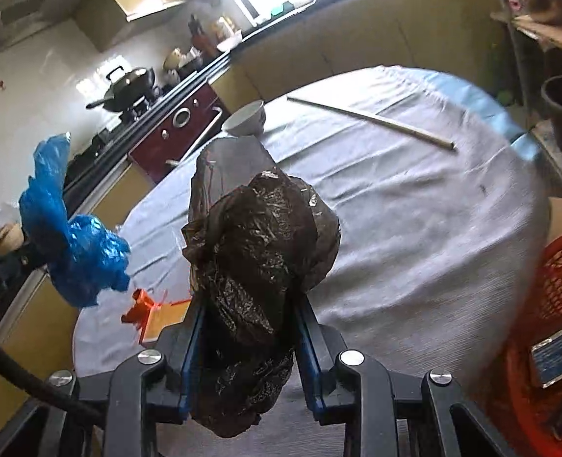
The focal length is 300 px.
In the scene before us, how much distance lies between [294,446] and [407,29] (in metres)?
1.545

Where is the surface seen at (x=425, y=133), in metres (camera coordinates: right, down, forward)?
(0.196, -0.124, 0.358)

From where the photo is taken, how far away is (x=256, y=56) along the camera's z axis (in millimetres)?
1402

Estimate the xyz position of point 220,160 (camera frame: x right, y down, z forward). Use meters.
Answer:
(-0.027, -0.031, 0.132)

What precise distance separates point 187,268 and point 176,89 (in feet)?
3.152

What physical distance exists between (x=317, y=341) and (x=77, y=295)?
18.6cm

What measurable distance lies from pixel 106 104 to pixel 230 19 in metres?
1.171

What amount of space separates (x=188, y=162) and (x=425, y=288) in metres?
0.764

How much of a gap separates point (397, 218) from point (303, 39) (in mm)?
1347

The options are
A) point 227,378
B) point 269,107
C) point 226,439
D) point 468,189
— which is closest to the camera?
point 227,378

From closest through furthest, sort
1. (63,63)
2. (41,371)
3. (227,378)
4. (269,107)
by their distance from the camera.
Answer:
(227,378), (41,371), (269,107), (63,63)

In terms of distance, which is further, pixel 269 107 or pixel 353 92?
pixel 269 107

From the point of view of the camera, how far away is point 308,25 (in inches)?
48.29

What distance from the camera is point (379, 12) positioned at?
108.7cm

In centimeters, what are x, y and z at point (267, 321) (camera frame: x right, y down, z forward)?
(-0.5, 3.3, 10.5)

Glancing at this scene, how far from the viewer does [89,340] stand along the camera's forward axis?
1.417ft

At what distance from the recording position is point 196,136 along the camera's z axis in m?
1.060

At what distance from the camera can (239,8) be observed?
64.71 inches

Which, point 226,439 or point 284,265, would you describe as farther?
point 226,439

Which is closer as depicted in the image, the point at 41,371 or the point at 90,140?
the point at 41,371

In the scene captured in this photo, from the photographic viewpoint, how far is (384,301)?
240mm

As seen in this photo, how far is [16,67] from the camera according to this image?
0.847 metres

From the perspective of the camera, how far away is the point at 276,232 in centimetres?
11.0
